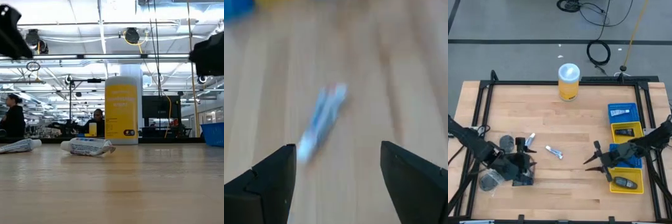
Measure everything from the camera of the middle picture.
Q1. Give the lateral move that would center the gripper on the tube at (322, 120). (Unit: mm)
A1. left 4

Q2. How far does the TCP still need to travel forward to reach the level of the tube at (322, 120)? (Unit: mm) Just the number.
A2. 153

